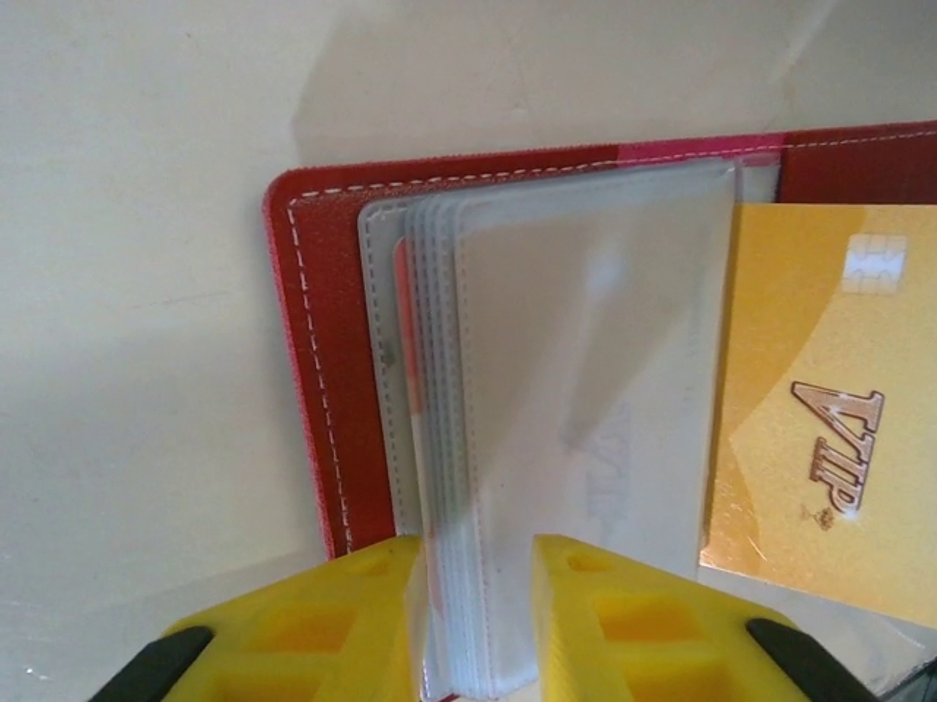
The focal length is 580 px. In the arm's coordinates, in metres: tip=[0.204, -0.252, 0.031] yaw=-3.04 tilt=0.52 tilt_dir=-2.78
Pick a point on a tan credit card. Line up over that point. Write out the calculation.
Tan credit card: pixel (824, 446)
Spot straight below the gripper: (471, 555)
Gap right in the picture ~ 0.065 m
Gap up in the picture ~ 0.010 m
Picture right, in the arm's axes = (cos(yaw), sin(yaw)) = (cos(-3.04), sin(-3.04)) = (-0.995, -0.101)
Picture up, in the arm's axes = (-sin(yaw), cos(yaw)) = (0.101, -0.995)
Move = gap right * picture right + gap up * picture up = 0.065 * (-0.995, -0.101) + 0.010 * (0.101, -0.995) = (-0.064, -0.017) m
Target = tip + move = (0.204, -0.252) + (-0.064, -0.017) = (0.140, -0.269) m
Length of the move = sqrt((-0.064)**2 + (-0.017)**2) = 0.066 m
Lined up before moving (within 0.02 m)? 0.066 >= 0.02, so no
